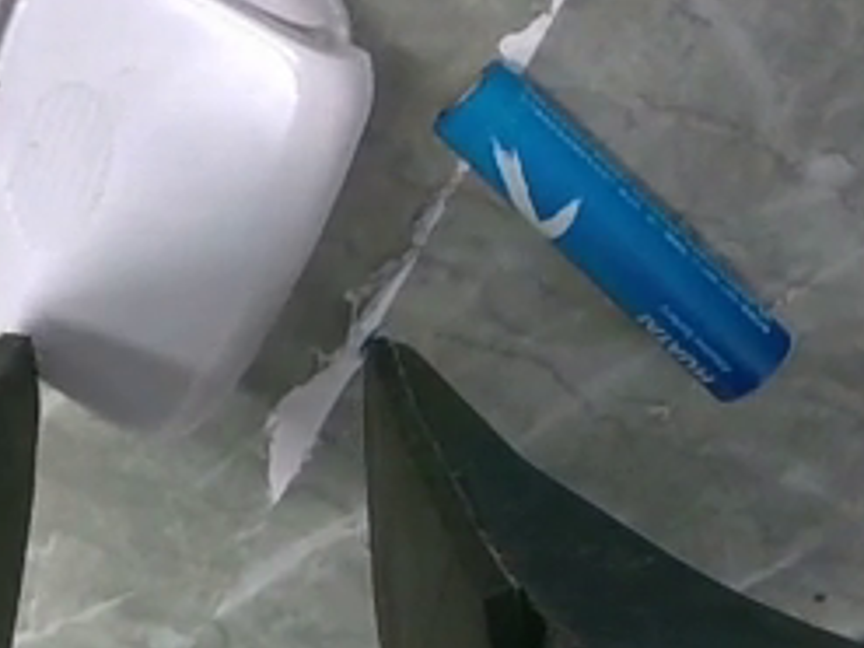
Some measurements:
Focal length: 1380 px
Give me the depth of the blue battery. A rough figure will do. Don't use digits. fourteen centimetres
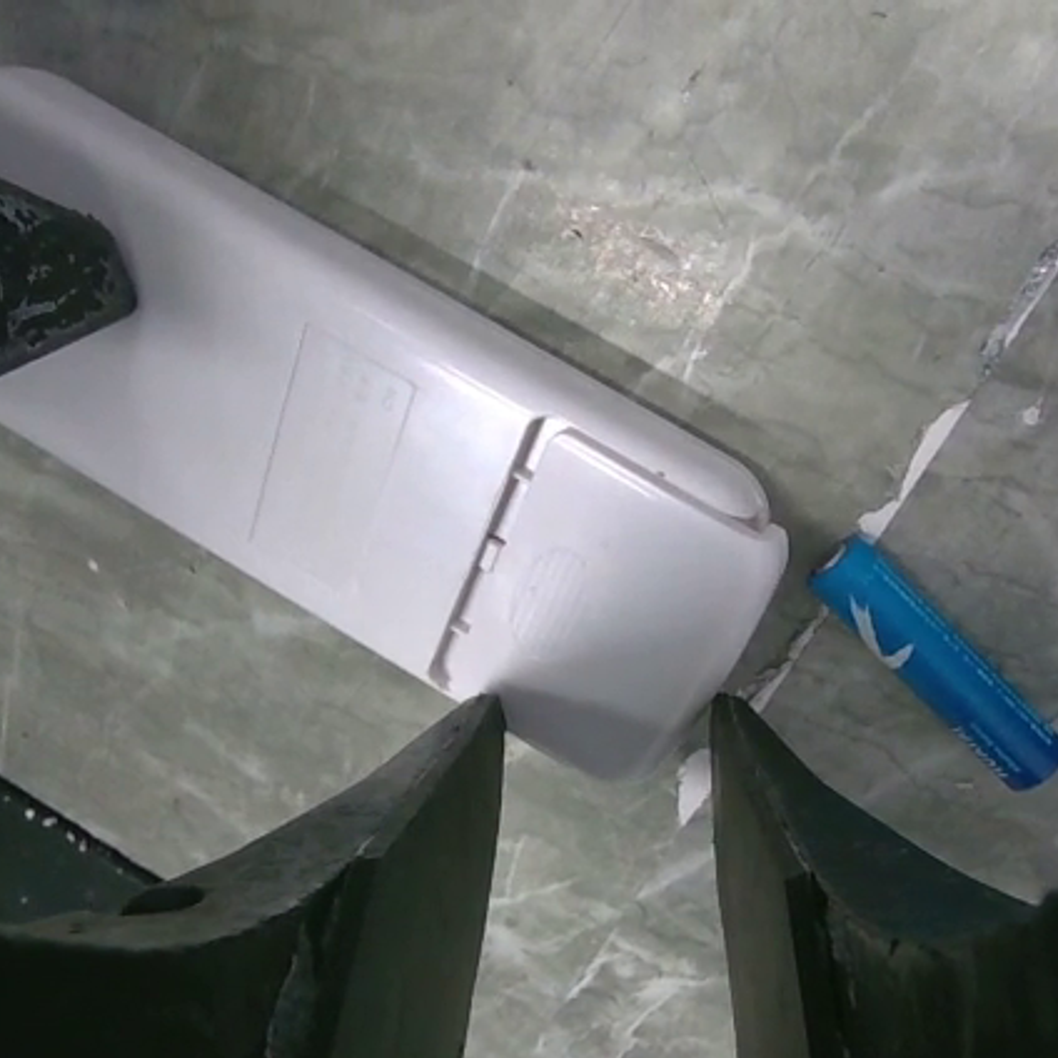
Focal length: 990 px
Give me the depth of the blue battery. A rough figure will do. Don't use digits. thirteen centimetres
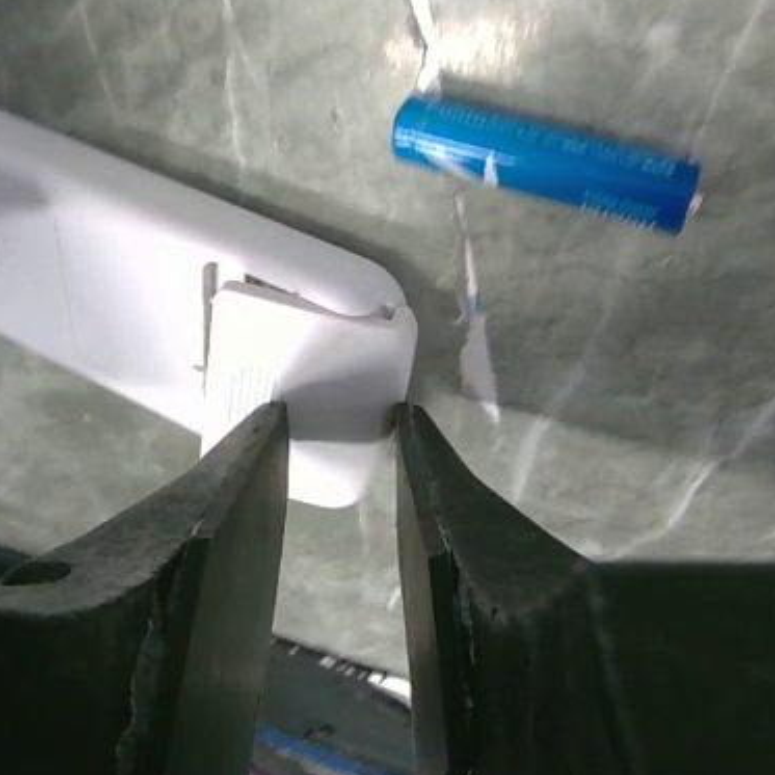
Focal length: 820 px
Give me the depth of the blue battery. A rough figure will do. Don't use digits. eleven centimetres
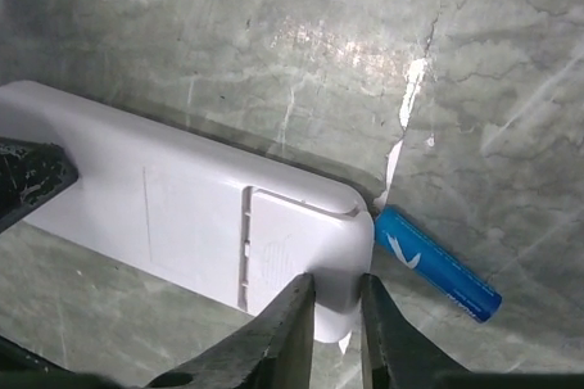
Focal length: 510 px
Give me the depth of the blue battery. A rough figure will do. Don't use digits. fourteen centimetres
